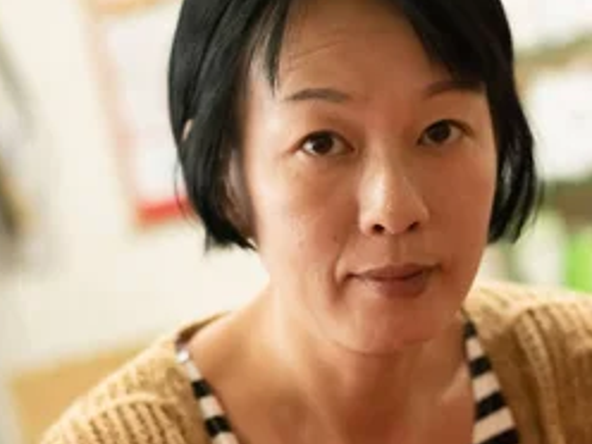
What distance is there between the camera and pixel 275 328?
135cm

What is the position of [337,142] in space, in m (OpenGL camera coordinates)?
(0.03, 0.06, -1.11)

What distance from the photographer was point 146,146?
362 cm

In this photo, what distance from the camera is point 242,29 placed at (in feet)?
3.77

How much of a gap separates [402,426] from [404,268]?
278mm

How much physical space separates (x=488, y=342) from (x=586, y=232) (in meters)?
2.28

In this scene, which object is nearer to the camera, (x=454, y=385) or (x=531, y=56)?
(x=454, y=385)

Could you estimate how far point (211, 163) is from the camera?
1.22 meters

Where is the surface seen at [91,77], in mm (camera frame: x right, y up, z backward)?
(-464, 328, -3625)

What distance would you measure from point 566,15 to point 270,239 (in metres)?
2.46

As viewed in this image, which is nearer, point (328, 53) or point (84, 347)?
point (328, 53)

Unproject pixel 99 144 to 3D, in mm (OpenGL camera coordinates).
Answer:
(-450, 176, -3628)

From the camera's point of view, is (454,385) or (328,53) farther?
(454,385)

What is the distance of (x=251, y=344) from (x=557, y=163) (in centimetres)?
229

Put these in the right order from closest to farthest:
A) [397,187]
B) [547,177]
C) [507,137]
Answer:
[397,187], [507,137], [547,177]

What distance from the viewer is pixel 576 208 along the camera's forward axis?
365cm

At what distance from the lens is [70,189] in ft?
11.9

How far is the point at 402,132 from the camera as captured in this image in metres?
1.10

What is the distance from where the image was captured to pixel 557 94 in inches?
140

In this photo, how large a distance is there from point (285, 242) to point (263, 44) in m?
0.14

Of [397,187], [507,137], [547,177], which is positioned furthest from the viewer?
[547,177]

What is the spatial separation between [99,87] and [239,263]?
20.2 inches

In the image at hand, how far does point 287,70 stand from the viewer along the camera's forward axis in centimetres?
112
